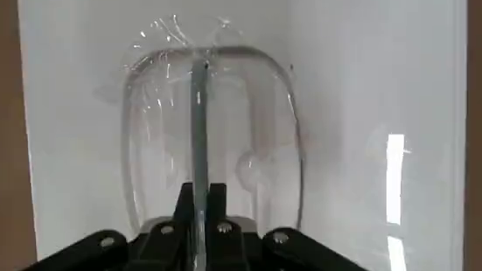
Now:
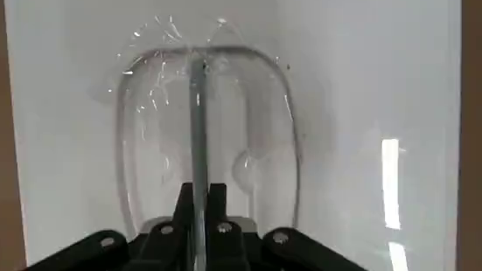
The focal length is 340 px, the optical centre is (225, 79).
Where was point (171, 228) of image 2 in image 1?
on the gripper
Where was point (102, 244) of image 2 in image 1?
on the gripper
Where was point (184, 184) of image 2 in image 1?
on the gripper
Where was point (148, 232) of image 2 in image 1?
on the gripper
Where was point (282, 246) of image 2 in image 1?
on the gripper
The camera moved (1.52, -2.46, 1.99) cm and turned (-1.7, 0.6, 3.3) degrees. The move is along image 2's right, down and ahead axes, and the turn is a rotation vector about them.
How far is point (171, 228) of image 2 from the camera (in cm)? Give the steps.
Same point in image 1: it moves with the camera, so can't triangulate
Estimated depth ≈ 11.0 cm
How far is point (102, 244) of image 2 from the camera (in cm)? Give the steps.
Same point in image 1: it moves with the camera, so can't triangulate
Estimated depth ≈ 10.1 cm
